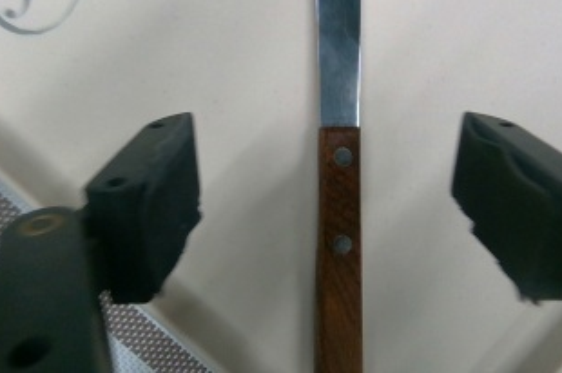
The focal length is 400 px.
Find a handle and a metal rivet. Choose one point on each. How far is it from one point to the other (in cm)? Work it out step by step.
Handle: pixel (339, 263), depth: about 11.5 cm
Metal rivet: pixel (341, 156), depth: about 12.0 cm
Difference across the image: about 3.1 cm
Depth difference = 12.0 - 11.5 = 0.5 cm
Straight-line distance = sqrt(difference across the image^2 + depth difference^2) = sqrt(3.1^2 + 0.5^2) = 3.1 cm
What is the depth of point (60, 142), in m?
0.121
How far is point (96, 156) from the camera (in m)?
0.123
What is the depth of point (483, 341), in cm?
14.3
